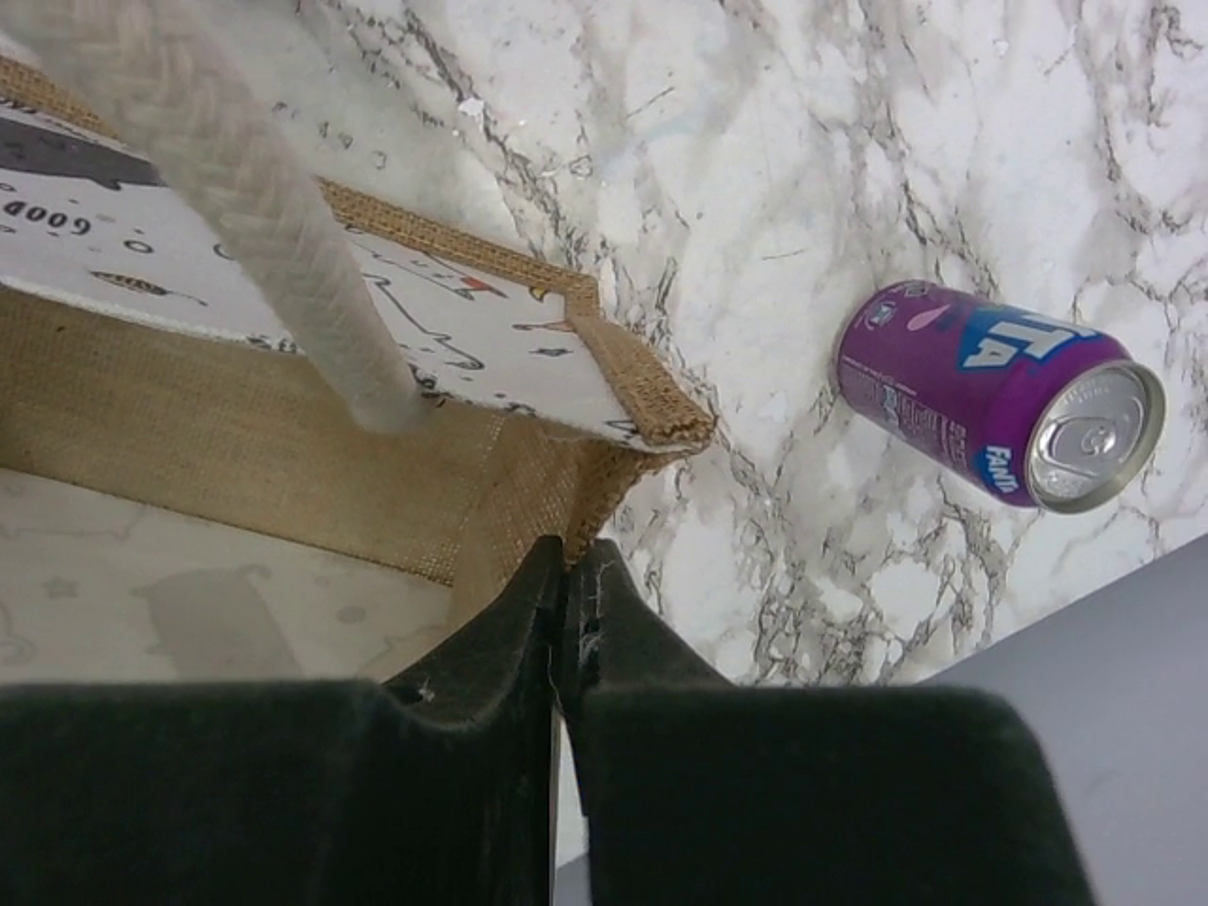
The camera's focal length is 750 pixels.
estimated width of the can (cm): 6.3
longest side of the can (cm): 11.9
